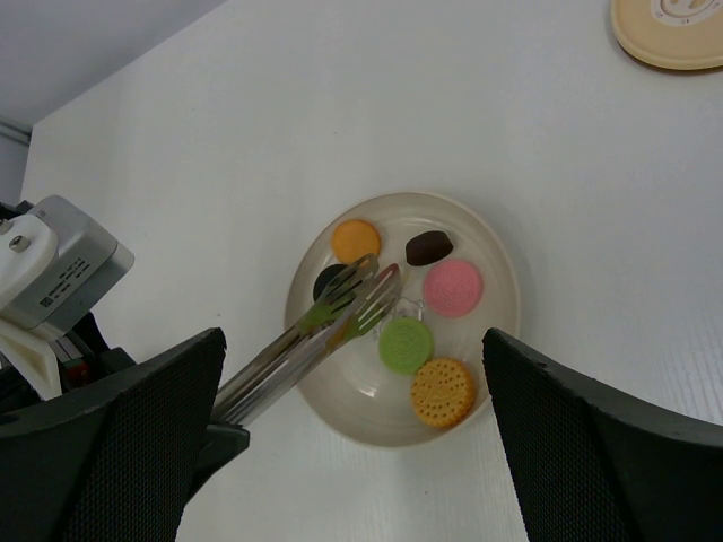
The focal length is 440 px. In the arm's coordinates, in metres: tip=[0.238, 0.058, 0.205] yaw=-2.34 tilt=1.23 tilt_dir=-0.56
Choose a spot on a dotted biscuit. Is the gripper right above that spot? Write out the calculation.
Dotted biscuit: pixel (443, 386)
Going straight down, the gripper lands at: (493, 374)
Offset right in the picture ≈ -0.030 m
Offset up in the picture ≈ -0.009 m
Picture right, in the arm's axes = (cos(yaw), sin(yaw)) = (cos(-2.34), sin(-2.34)) = (-0.696, -0.718)
Picture up, in the arm's axes = (-sin(yaw), cos(yaw)) = (0.718, -0.696)
Move = offset right × picture right + offset up × picture up = -0.030 × (-0.696, -0.718) + (-0.009) × (0.718, -0.696) = (0.014, 0.028) m
Goal = tip + move = (0.238, 0.058) + (0.014, 0.028) = (0.252, 0.086) m
Distance to move = √(0.014² + 0.028²) = 0.031 m
Lined up (within 0.02 m)? 0.031 ≥ 0.02, so no
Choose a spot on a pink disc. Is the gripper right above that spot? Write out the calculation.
Pink disc: pixel (453, 282)
Going straight down, the gripper lands at: (493, 374)
Offset right in the picture ≈ -0.021 m
Offset up in the picture ≈ 0.068 m
Picture right, in the arm's axes = (cos(yaw), sin(yaw)) = (cos(-2.34), sin(-2.34)) = (-0.696, -0.718)
Picture up, in the arm's axes = (-sin(yaw), cos(yaw)) = (0.718, -0.696)
Move = offset right × picture right + offset up × picture up = -0.021 × (-0.696, -0.718) + 0.068 × (0.718, -0.696) = (0.063, -0.032) m
Goal = tip + move = (0.238, 0.058) + (0.063, -0.032) = (0.301, 0.026) m
Distance to move = √(0.063² + (-0.032)²) = 0.071 m
Lined up (within 0.02 m)? 0.071 ≥ 0.02, so no
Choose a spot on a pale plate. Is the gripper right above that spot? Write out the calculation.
Pale plate: pixel (353, 392)
Going straight down, the gripper lands at: (493, 374)
Offset right in the picture ≈ -0.113 m
Offset up in the picture ≈ -0.010 m
Picture right, in the arm's axes = (cos(yaw), sin(yaw)) = (cos(-2.34), sin(-2.34)) = (-0.696, -0.718)
Picture up, in the arm's axes = (-sin(yaw), cos(yaw)) = (0.718, -0.696)
Move = offset right × picture right + offset up × picture up = -0.113 × (-0.696, -0.718) + (-0.010) × (0.718, -0.696) = (0.071, 0.088) m
Goal = tip + move = (0.238, 0.058) + (0.071, 0.088) = (0.309, 0.146) m
Distance to move = √(0.071² + 0.088²) = 0.113 m
Lined up (within 0.02 m)? 0.113 ≥ 0.02, so no
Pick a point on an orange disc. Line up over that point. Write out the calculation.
Orange disc: pixel (355, 237)
Going straight down, the gripper lands at: (493, 374)
Offset right in the picture ≈ -0.101 m
Offset up in the picture ≈ 0.115 m
Picture right, in the arm's axes = (cos(yaw), sin(yaw)) = (cos(-2.34), sin(-2.34)) = (-0.696, -0.718)
Picture up, in the arm's axes = (-sin(yaw), cos(yaw)) = (0.718, -0.696)
Move = offset right × picture right + offset up × picture up = -0.101 × (-0.696, -0.718) + 0.115 × (0.718, -0.696) = (0.153, -0.008) m
Goal = tip + move = (0.238, 0.058) + (0.153, -0.008) = (0.391, 0.050) m
Distance to move = √(0.153² + (-0.008)²) = 0.153 m
Lined up already (within 0.02 m)? 0.153 ≥ 0.02, so no
